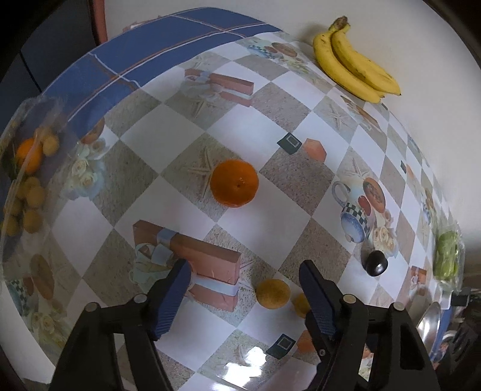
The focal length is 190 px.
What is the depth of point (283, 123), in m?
0.186
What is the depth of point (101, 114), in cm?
14.5
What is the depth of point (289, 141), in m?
0.181
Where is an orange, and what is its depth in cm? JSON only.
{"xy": [234, 181], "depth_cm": 13.0}
